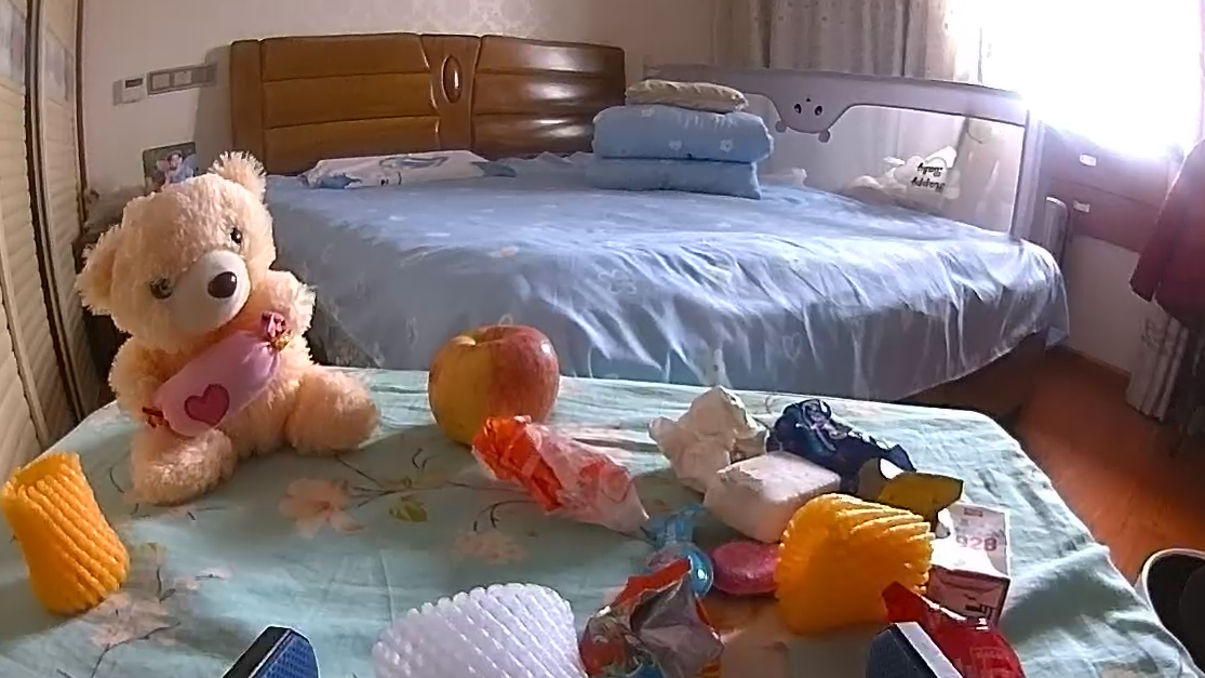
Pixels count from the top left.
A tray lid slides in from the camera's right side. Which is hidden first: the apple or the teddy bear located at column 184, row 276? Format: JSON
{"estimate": "the apple"}

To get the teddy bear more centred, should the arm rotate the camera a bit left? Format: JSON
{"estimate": "yes"}

